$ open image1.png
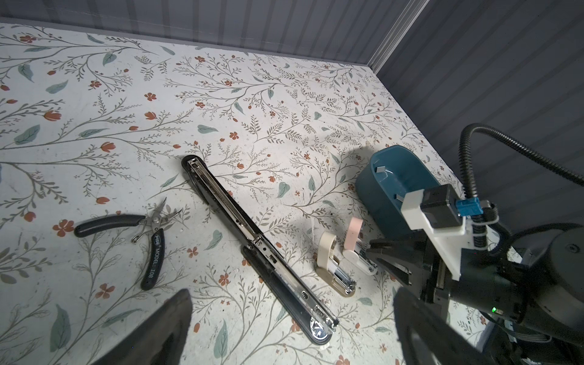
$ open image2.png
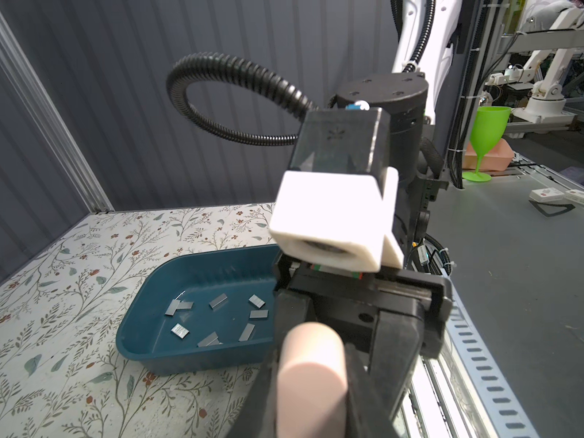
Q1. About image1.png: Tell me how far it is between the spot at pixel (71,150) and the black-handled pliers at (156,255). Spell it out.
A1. Seventeen centimetres.

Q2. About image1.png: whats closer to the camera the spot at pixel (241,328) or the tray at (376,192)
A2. The spot at pixel (241,328).

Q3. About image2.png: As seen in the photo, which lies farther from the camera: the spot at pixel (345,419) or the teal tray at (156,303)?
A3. The teal tray at (156,303).

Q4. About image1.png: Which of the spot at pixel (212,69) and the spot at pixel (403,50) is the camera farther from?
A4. The spot at pixel (403,50).

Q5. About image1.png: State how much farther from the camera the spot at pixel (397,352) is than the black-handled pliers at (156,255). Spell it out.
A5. Six centimetres.

